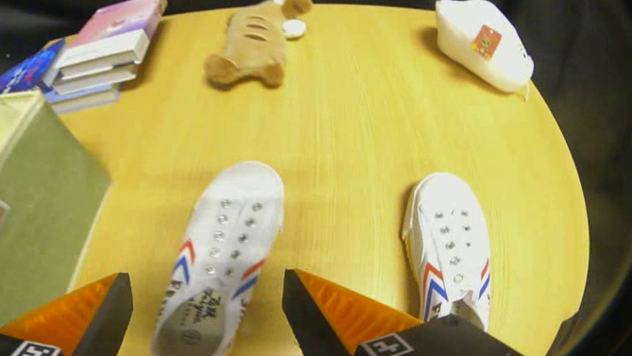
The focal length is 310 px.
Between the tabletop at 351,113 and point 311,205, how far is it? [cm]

16cm.

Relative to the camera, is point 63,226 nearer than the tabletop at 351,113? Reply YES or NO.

YES.

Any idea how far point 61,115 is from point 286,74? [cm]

41cm.

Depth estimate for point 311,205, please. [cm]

34cm.

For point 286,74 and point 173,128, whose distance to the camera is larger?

Point 286,74.

